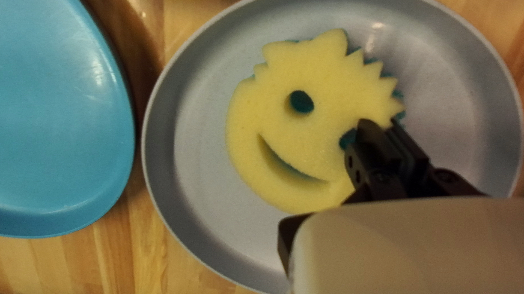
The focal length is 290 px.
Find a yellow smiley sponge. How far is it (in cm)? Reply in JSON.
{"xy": [313, 90], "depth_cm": 14.9}
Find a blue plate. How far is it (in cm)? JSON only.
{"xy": [68, 123], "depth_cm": 21.8}
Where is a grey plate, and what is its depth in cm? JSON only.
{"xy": [463, 122], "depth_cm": 19.5}
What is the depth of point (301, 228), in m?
0.077
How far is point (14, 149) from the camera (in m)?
0.233
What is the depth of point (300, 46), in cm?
14.5
